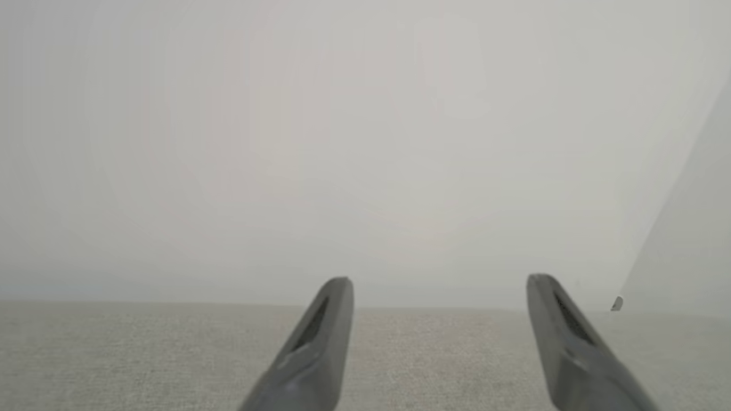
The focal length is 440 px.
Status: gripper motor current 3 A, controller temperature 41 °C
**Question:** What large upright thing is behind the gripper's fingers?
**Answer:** Wall

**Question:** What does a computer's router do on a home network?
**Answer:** It passes data between the devices on the home network and the internet.

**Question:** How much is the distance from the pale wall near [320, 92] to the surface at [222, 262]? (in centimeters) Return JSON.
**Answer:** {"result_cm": 21.1}

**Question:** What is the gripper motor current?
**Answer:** The gripper motor current is 3 A.

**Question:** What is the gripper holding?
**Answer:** Nothing

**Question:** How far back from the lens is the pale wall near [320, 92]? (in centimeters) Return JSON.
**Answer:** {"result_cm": 45.7}

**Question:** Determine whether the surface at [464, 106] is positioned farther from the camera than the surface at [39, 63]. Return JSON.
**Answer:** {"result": true}

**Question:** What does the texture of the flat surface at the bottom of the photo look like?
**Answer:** Finely speckled and grainy

